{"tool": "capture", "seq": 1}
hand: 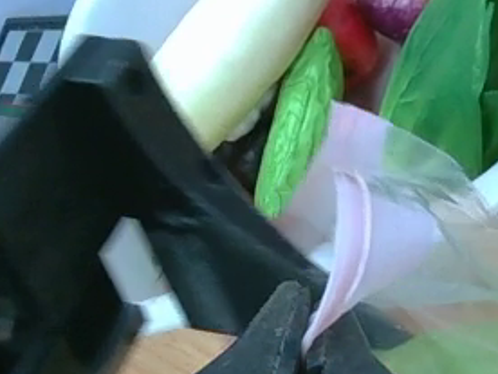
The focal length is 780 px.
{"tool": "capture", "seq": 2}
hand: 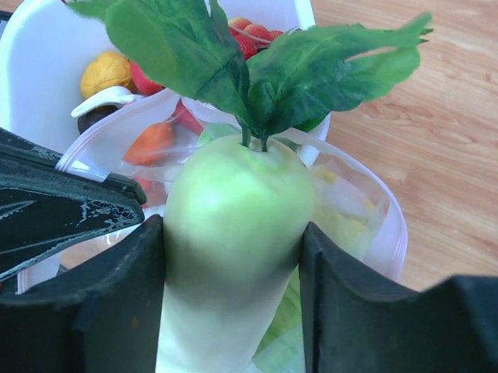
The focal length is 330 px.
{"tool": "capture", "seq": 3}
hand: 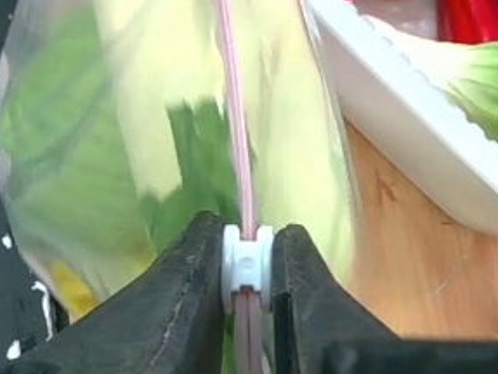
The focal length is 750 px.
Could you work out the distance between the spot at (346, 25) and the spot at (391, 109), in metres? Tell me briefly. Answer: Around 0.064 m, point to point.
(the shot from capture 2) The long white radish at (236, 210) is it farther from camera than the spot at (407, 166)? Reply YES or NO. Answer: NO.
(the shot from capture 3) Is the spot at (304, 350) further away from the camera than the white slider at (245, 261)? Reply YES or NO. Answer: NO.
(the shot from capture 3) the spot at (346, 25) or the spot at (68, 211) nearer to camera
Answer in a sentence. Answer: The nearer one is the spot at (68, 211).
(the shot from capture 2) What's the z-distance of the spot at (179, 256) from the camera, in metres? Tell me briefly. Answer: Close to 0.122 m.
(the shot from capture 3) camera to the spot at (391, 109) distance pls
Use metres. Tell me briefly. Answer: Roughly 0.384 m from the viewpoint.
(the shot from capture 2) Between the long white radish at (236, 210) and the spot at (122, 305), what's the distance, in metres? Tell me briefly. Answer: 0.043 m or so.
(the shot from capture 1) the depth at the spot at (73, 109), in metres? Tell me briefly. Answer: Looks like 0.199 m.
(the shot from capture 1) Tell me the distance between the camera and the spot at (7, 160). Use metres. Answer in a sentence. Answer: Its depth is about 0.181 m.
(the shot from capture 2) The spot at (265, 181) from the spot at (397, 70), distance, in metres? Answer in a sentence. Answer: It's about 0.055 m.
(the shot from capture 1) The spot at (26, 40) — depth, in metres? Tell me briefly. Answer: Approximately 0.835 m.
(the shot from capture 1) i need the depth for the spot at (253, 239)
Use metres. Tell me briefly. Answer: Approximately 0.212 m.
